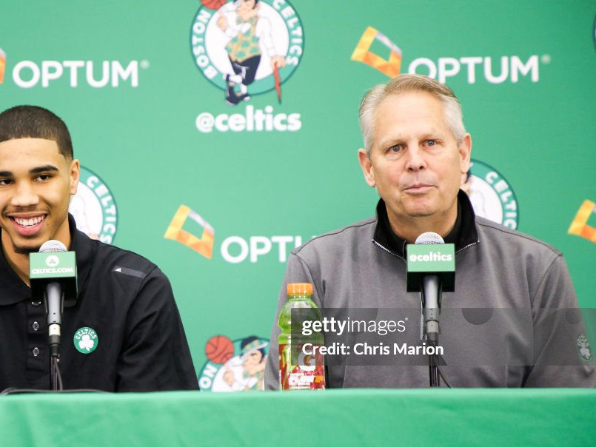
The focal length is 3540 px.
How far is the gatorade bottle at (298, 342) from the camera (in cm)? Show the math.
Edge pixels: (299, 282), (302, 389)
True span across the view ≈ 16.3 cm
Apparent span = √((302 - 299)² + (389 - 282)²) = 107 px
Distance from the camera = focal length · true span / apparent span = 3540 · 16.3 / 107 = 539.3 cm
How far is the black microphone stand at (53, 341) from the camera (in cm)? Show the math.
Edge pixels: (54, 281), (53, 390)
True span across the view ≈ 16.3 cm
Apparent span = √((54 - 53)² + (390 - 281)²) = 109 px
Distance from the camera = focal length · true span / apparent span = 3540 · 16.3 / 109 = 529.4 cm
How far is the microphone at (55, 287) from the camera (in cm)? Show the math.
Edge pixels: (53, 240), (53, 390)
True span across the view ≈ 22.7 cm
Apparent span = 390 - 240 = 150 px
Distance from the camera = focal length · true span / apparent span = 3540 · 22.7 / 150 = 535.7 cm
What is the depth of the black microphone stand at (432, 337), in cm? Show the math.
Edge pixels: (431, 274), (431, 386)
True span across the view ≈ 16.7 cm
Apparent span = 386 - 274 = 112 px
Distance from the camera = focal length · true span / apparent span = 3540 · 16.7 / 112 = 527.8 cm
